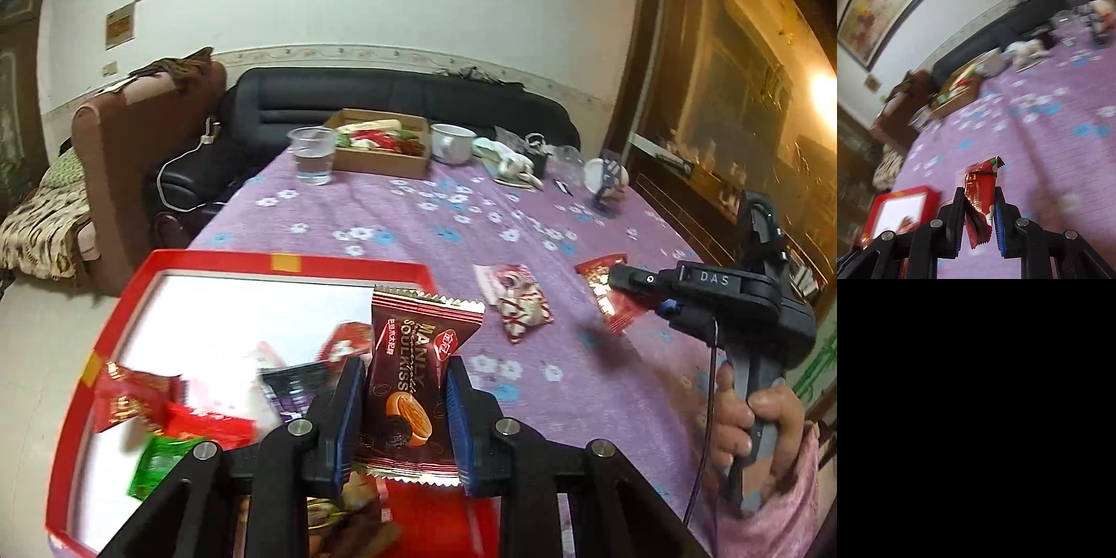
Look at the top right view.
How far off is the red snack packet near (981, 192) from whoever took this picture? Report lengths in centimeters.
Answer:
11.0 centimeters.
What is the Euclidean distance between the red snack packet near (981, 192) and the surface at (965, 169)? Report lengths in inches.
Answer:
6.8 inches.
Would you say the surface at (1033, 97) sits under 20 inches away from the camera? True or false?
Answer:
True.
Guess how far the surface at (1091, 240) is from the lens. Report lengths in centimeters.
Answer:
9.7 centimeters.
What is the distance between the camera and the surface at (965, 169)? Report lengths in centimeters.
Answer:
28.1 centimeters.
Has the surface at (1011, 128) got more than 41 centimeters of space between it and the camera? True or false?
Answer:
False.
